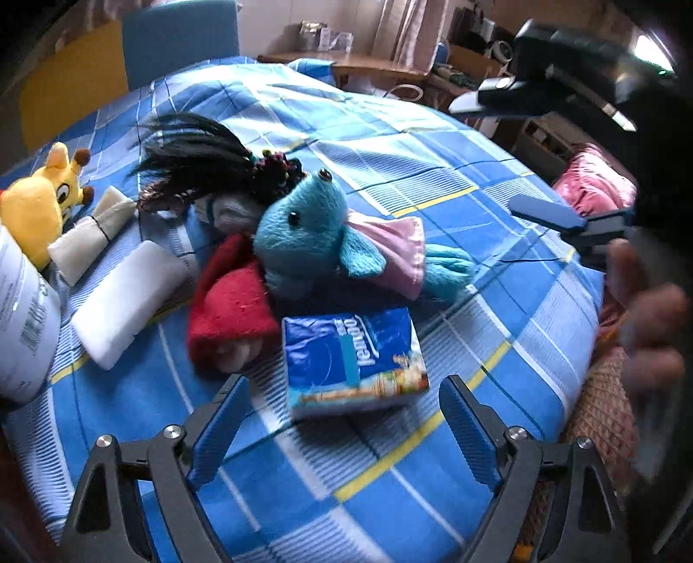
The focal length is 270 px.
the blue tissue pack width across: 7 cm
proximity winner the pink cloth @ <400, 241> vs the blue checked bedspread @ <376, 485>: the blue checked bedspread
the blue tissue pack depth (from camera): 13 cm
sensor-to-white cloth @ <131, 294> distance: 14 cm
